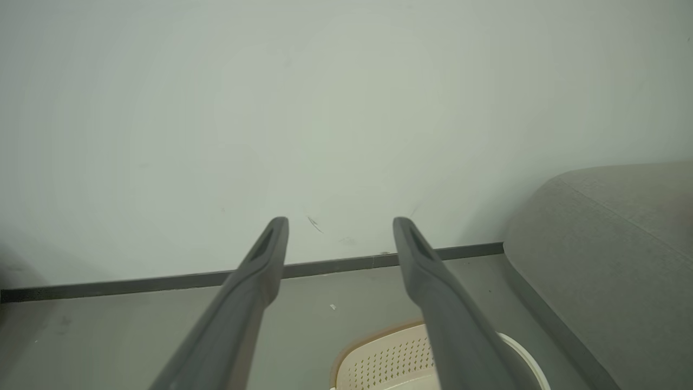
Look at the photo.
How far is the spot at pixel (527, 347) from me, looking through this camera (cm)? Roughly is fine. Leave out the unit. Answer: 54
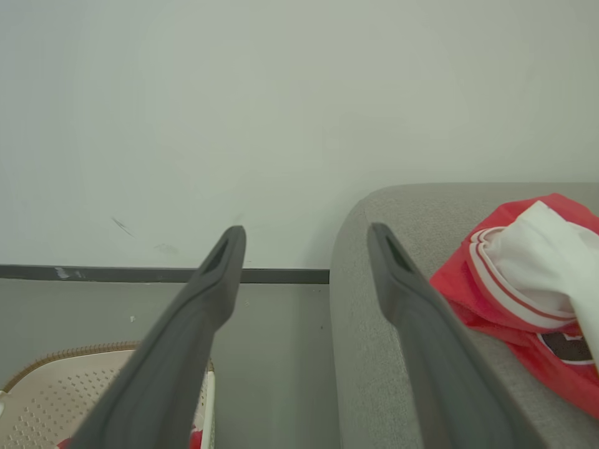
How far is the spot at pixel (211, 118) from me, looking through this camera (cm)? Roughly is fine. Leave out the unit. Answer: 51
